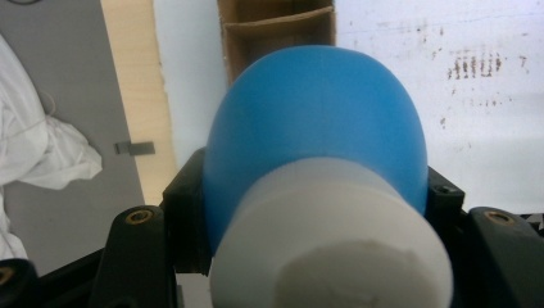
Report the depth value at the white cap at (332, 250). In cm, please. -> approximately 5.5 centimeters
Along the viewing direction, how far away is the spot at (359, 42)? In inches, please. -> approximately 15.5 inches
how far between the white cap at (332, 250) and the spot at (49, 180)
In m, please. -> approximately 1.468 meters
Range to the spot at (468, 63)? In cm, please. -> approximately 39.4 centimeters
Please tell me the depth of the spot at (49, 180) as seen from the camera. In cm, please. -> approximately 116.7 centimeters
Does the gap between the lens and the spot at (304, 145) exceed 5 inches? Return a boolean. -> false
